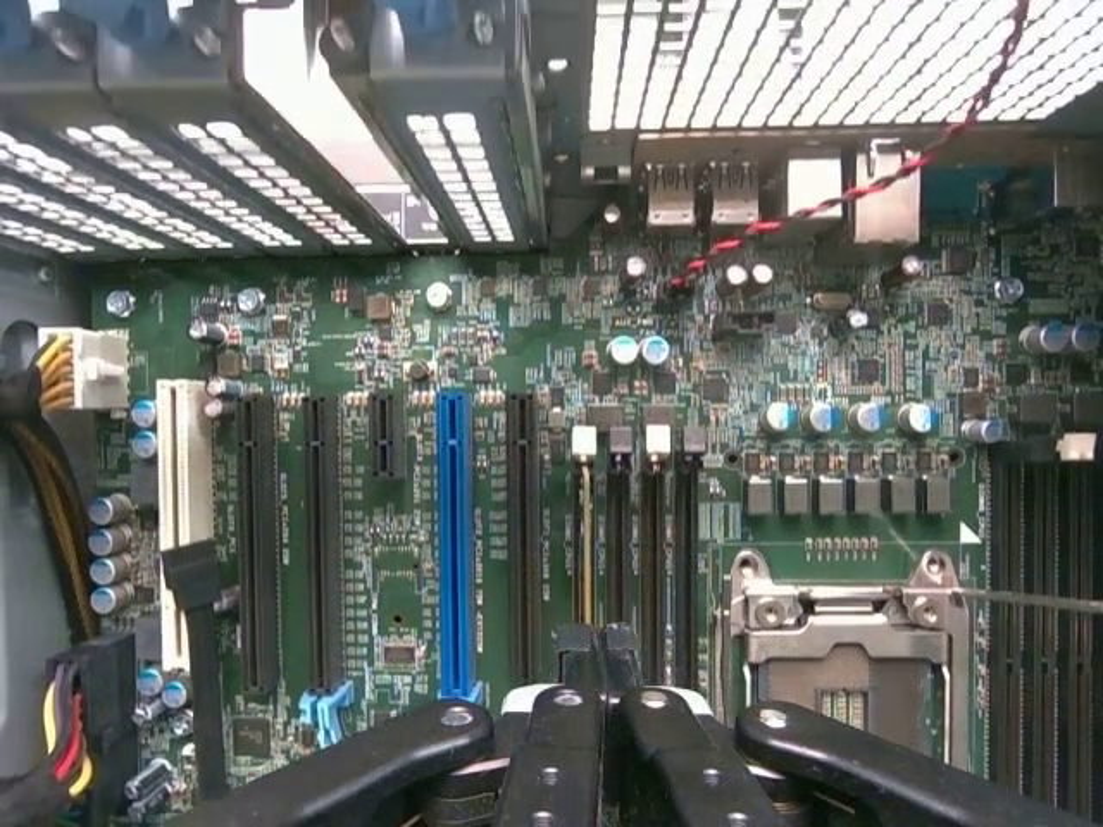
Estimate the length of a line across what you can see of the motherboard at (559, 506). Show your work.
Physical size ≈ 27.0 cm
Edge pixels: (98, 532), (989, 483)
Size in pixels = sqrt((989 - 98)^2 + (532 - 483)^2) = 892 px
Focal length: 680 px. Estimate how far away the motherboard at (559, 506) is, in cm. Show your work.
Depth = focal length * physical size / size in pixels = 680 * 27.0 / 892 = 20.6 cm
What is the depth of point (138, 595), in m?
0.212
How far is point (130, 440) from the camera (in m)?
0.212
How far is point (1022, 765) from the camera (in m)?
0.202
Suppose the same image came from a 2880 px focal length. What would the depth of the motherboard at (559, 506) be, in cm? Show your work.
Depth = focal length * physical size / size in pixels = 2880 * 27.0 / 892 = 87.2 cm
